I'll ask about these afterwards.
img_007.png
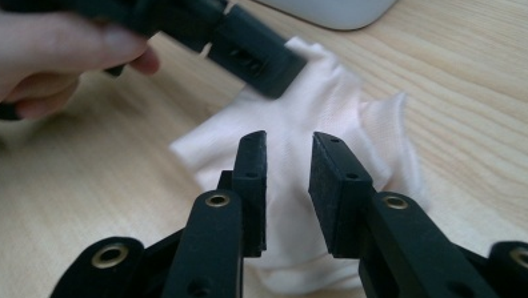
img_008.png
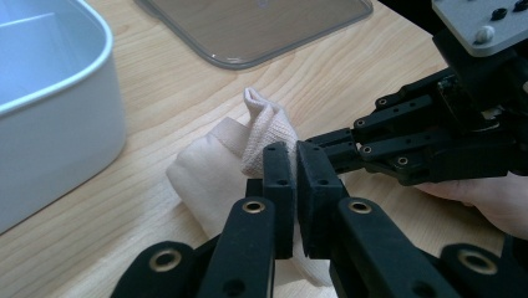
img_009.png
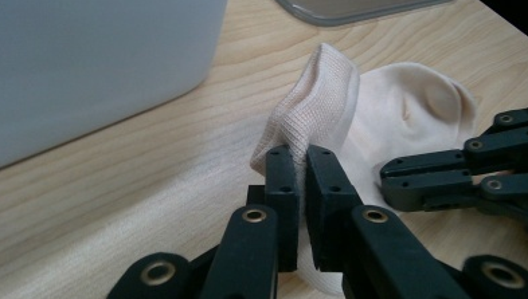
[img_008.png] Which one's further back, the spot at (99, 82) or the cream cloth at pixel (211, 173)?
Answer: the cream cloth at pixel (211, 173)
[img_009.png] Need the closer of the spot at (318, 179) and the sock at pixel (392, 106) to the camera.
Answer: the spot at (318, 179)
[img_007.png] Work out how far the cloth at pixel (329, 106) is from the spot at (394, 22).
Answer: 0.115 m
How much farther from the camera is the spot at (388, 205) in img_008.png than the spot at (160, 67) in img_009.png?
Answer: 0.077 m
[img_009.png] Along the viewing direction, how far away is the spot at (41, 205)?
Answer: 0.115 m
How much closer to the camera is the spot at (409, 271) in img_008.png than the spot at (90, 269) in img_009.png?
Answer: 0.059 m
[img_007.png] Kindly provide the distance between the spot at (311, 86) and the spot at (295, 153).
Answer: 0.037 m
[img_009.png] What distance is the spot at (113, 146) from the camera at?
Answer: 0.137 m
